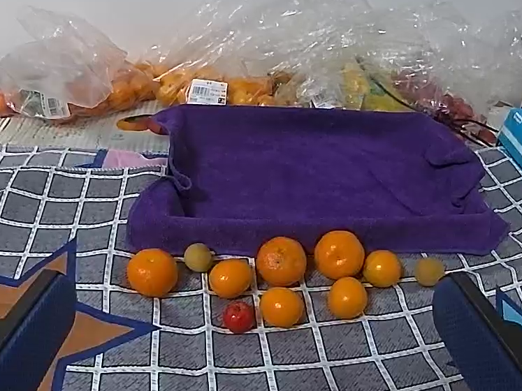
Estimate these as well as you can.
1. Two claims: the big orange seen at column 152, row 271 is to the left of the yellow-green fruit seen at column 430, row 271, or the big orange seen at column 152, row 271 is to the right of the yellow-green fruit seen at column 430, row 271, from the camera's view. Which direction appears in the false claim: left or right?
right
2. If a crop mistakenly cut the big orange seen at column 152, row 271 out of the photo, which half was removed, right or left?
left
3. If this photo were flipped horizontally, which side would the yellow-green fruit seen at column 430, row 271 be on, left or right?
left
